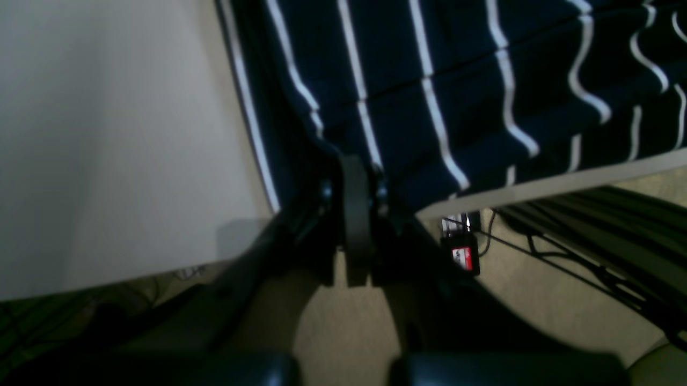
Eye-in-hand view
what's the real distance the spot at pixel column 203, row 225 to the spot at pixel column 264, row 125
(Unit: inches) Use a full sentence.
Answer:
Measured in 3D, the distance from the spot at pixel column 203, row 225 to the spot at pixel column 264, row 125 is 2.2 in.
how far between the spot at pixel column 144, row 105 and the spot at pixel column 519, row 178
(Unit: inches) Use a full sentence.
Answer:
Measured in 3D, the distance from the spot at pixel column 144, row 105 to the spot at pixel column 519, row 178 is 7.0 in.
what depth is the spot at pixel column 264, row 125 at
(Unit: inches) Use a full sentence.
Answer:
The z-distance from the camera to the spot at pixel column 264, row 125 is 5.0 in.
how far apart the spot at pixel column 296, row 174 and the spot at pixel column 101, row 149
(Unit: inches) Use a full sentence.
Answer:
The real-world distance between the spot at pixel column 296, row 174 and the spot at pixel column 101, row 149 is approximately 3.5 in.
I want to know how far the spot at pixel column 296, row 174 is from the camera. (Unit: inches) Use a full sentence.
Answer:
Looking through the camera, the spot at pixel column 296, row 174 is about 5.3 in away.
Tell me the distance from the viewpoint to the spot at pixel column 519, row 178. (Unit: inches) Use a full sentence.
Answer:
From the viewpoint of this photo, the spot at pixel column 519, row 178 is 5.6 in away.
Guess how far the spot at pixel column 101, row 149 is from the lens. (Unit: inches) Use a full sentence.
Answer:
Relative to the camera, the spot at pixel column 101, row 149 sits at a depth of 5.2 in.
